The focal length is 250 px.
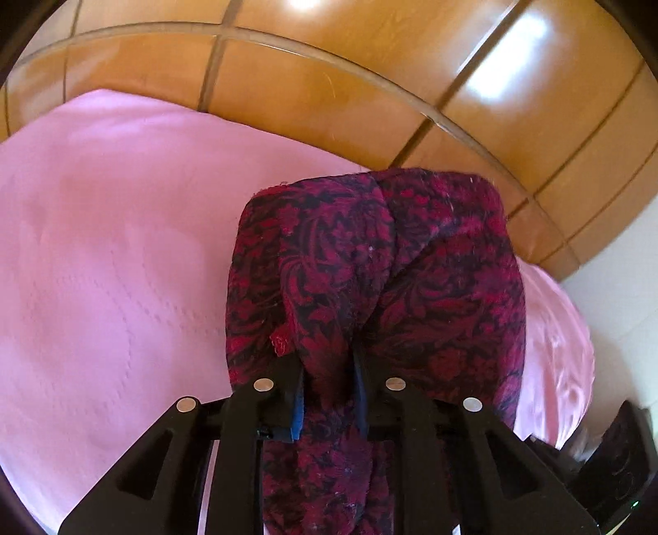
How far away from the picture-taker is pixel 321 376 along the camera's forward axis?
0.309ft

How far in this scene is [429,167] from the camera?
454mm

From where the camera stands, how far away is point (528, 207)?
0.518 metres

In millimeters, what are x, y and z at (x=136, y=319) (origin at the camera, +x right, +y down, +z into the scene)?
(-128, 31, 131)

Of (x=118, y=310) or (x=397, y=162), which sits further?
(x=397, y=162)

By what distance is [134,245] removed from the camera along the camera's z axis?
0.155 metres

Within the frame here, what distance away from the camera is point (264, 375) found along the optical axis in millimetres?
84

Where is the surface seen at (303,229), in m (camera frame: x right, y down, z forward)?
(-0.011, -0.019, 0.111)

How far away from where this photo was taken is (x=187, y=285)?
0.530ft

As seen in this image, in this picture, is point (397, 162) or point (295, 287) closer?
point (295, 287)

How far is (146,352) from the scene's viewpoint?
0.125 meters

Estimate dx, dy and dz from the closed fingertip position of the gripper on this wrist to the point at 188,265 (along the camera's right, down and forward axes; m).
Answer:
(-0.105, -0.041, 0.039)

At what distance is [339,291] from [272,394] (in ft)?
0.166

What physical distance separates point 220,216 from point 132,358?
5.53 inches

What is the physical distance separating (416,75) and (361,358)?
43.2 cm

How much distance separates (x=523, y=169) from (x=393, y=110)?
35.1cm

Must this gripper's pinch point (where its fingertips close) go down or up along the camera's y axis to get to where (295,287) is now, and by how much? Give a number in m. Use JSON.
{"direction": "up", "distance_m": 0.029}

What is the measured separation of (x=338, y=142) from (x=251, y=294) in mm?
387

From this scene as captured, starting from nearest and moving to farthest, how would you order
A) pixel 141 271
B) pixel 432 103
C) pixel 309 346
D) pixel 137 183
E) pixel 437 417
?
pixel 437 417 < pixel 309 346 < pixel 141 271 < pixel 137 183 < pixel 432 103

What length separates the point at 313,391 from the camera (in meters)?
0.093

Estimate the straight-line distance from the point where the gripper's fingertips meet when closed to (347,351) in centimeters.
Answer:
3.0

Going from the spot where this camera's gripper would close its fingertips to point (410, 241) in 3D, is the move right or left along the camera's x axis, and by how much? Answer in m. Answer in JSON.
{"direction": "right", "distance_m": 0.042}

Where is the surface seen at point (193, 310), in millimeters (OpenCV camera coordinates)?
(-92, 25, 154)

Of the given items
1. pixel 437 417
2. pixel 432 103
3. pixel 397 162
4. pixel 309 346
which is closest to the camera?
pixel 437 417

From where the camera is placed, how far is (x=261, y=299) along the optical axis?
11.7 centimetres

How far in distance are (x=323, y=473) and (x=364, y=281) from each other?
3.44 inches

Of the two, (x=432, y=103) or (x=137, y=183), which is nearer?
(x=137, y=183)
